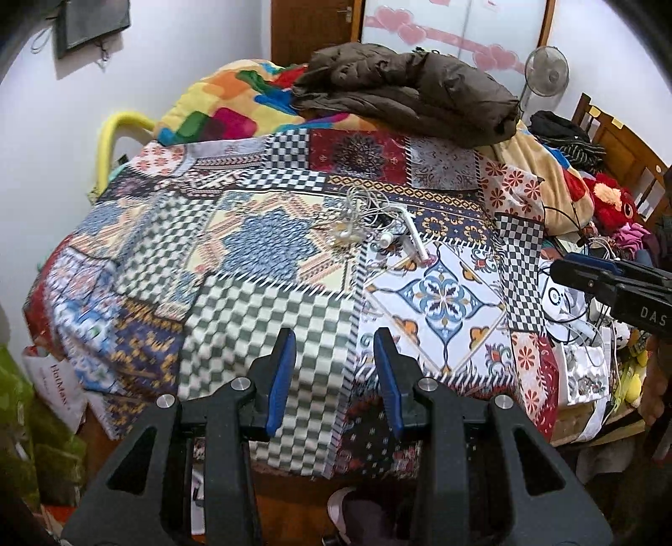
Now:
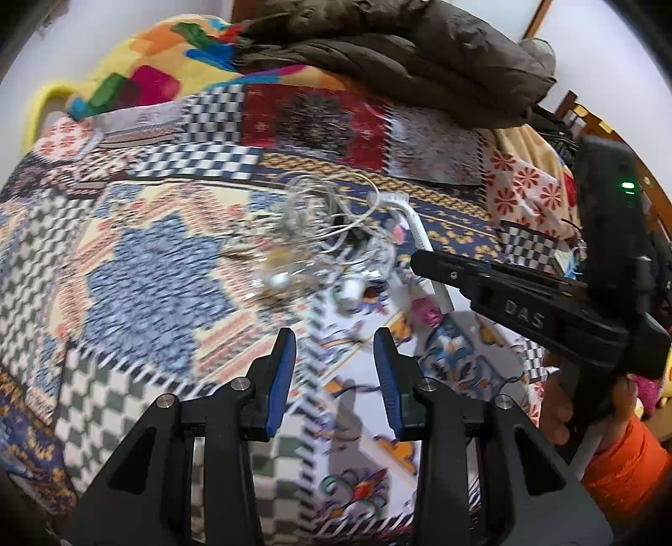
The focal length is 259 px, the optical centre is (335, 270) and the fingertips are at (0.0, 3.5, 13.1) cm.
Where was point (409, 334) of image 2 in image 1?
[414, 267]
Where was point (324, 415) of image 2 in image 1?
[365, 301]
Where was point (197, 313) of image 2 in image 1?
[299, 254]
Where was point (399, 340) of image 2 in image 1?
[408, 269]
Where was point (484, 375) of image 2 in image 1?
[466, 297]
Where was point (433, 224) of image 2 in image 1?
[435, 213]
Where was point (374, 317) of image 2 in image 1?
[394, 258]
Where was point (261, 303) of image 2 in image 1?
[333, 249]
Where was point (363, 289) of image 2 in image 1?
[388, 244]
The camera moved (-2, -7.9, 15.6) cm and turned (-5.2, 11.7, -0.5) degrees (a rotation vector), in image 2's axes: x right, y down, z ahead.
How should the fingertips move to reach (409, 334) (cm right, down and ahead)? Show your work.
Same point in image 1: (414, 267)
Lens distortion: small
Corrected for the turn = (414, 267) rotated by (5.2, -11.7, 0.5) degrees = (359, 244)
Disparity in y = 244 − 334 = -90 px
Pixels from centre = 244 − 270 = -26 px
Depth = (focal length × move down − pixels from centre × move ahead) ÷ disparity = (259 × (-7.9) − (-26) × 15.6) ÷ (-90) = (-2046.1 − (-405.6)) ÷ (-90) = -1640.5 ÷ (-90) = 18.2 cm
Right of the camera ≈ 5.5 cm
Down from the camera ≈ 4.7 cm
From the fingertips = (right, down, depth) − fingertips = (5.5, 4.7, 18.2) − (0.0, 3.5, 13.1) = (5.5, 1.2, 5.1) cm
Between the fingers? no
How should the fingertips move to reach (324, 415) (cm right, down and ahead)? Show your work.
Same point in image 1: (365, 301)
Lens distortion: too large to triangulate
Estimated depth ≈ 13.9 cm
Right of the camera ≈ -0.7 cm
Down from the camera ≈ 8.8 cm
From the fingertips = (right, down, depth) − fingertips = (-0.7, 8.8, 13.9) − (0.0, 3.5, 13.1) = (-0.7, 5.3, 0.8) cm
Between the fingers? no
